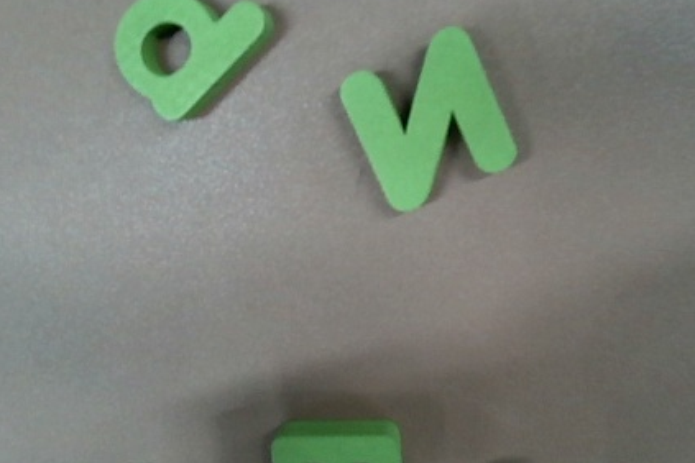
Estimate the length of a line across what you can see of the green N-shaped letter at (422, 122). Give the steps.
Physical size ≈ 2.9 cm
Edge pixels: (365, 149), (492, 91)
Size in pixels = √((492 - 365)² + (149 - 91)²) = 140 px
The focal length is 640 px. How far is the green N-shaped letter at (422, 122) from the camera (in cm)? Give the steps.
Distance = focal length · physical size / size in pixels = 640 · 2.9 / 140 = 13.3 cm
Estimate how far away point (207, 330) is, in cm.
15.8
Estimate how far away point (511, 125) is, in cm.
14.0
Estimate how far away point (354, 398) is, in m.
0.16
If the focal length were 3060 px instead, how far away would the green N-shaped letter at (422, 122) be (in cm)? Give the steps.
Distance = focal length · physical size / size in pixels = 3060 · 2.9 / 140 = 63.4 cm
